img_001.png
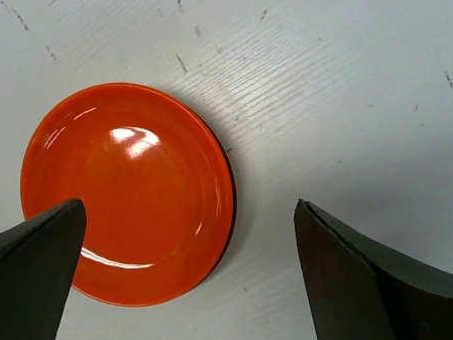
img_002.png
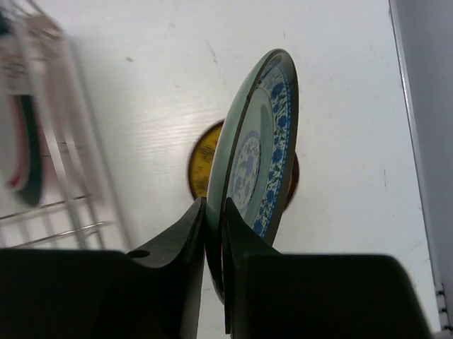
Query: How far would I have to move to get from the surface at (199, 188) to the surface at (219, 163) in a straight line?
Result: approximately 10.1 in
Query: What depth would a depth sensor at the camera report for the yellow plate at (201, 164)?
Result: approximately 14.5 in
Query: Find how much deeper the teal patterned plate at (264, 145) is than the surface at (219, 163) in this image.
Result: approximately 3.8 in
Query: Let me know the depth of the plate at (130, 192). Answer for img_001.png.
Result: approximately 10.8 in
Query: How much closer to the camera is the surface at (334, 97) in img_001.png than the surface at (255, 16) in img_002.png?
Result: 4.8 in
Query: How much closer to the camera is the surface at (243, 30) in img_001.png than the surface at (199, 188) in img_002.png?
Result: 4.1 in
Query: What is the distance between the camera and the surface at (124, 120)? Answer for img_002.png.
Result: approximately 14.1 in
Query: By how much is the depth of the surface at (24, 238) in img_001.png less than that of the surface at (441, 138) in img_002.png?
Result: 12.3 in
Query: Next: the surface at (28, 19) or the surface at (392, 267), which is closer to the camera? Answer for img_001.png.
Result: the surface at (392, 267)
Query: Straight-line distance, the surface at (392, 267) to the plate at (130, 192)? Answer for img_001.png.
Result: approximately 8.4 in
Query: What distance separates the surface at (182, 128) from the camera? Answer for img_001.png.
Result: approximately 9.9 in
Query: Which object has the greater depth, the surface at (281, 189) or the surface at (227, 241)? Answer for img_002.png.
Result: the surface at (281, 189)
